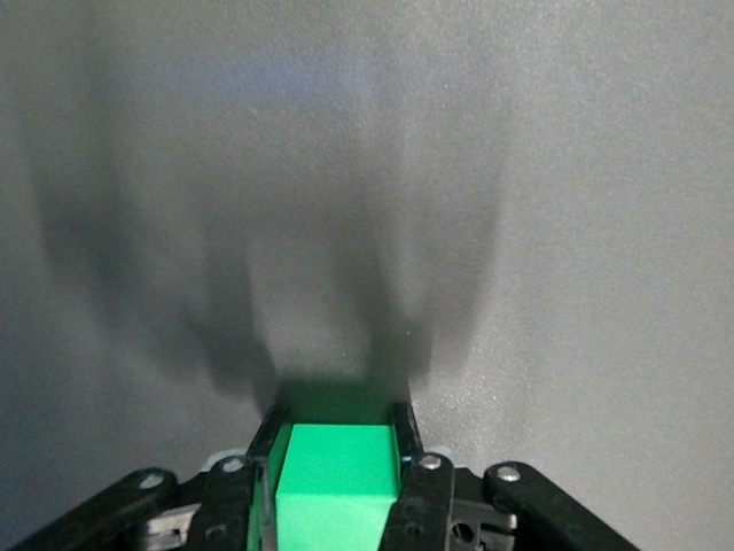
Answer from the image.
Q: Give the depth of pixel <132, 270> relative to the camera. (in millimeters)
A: about 139 mm
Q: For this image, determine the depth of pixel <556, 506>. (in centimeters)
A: about 10 cm
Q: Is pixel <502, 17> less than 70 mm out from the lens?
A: no
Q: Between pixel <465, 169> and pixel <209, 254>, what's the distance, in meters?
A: about 0.08 m
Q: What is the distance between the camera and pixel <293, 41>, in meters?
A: about 0.12 m
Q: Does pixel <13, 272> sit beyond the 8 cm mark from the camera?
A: yes
